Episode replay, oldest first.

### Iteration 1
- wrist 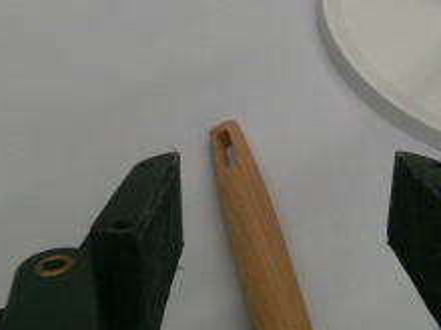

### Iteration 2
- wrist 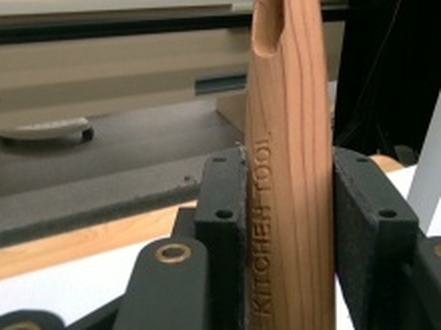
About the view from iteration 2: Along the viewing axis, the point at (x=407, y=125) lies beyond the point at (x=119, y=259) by 103.3 centimetres.
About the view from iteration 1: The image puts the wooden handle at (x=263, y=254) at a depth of 17.0 centimetres.
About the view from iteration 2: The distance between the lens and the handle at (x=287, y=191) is 9.0 centimetres.
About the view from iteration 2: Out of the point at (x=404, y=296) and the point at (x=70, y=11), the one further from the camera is the point at (x=70, y=11).
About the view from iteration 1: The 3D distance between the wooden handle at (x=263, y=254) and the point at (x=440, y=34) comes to 18.8 centimetres.
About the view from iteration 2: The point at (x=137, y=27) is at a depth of 107.3 centimetres.
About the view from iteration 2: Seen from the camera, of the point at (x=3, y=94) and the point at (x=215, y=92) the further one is the point at (x=215, y=92).
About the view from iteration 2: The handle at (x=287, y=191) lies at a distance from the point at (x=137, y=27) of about 106.4 centimetres.
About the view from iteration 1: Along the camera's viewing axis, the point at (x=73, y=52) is 25.1 centimetres out.
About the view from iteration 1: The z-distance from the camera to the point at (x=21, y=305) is 6.2 centimetres.
